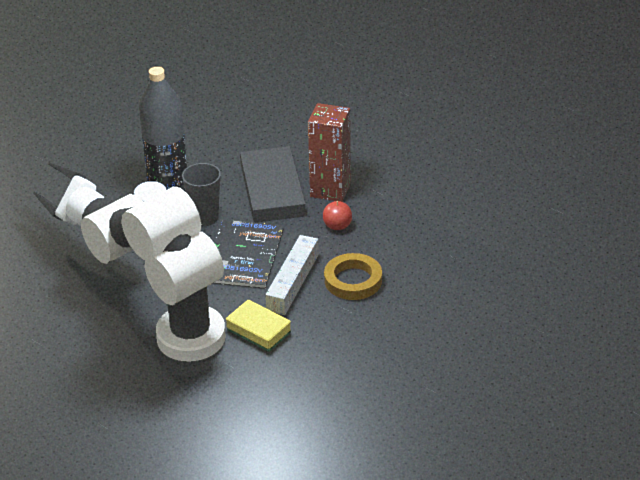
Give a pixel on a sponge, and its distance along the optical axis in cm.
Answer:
(258, 325), 295.2 cm

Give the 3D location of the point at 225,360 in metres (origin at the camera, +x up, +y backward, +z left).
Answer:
(-0.228, -2.924, 0.179)

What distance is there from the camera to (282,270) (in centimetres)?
305.5

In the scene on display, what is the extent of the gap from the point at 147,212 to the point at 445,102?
1.016m

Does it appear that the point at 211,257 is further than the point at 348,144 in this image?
No

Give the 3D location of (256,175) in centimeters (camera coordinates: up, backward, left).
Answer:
(13.8, -331.3, 13.6)

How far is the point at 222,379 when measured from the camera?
2884 mm

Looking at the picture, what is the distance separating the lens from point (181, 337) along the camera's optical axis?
2921 mm

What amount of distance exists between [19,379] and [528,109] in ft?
4.424

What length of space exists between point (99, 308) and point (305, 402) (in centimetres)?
48.7

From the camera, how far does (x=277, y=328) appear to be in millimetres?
2945

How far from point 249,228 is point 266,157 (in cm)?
21.8

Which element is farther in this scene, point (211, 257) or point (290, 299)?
point (290, 299)

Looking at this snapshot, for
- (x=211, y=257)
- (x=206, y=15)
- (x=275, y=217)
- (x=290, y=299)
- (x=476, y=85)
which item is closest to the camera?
(x=211, y=257)

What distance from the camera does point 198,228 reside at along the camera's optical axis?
2.851 metres

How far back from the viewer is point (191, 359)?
291.6 centimetres

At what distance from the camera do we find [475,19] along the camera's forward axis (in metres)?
3.850

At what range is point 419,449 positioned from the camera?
2.738 m
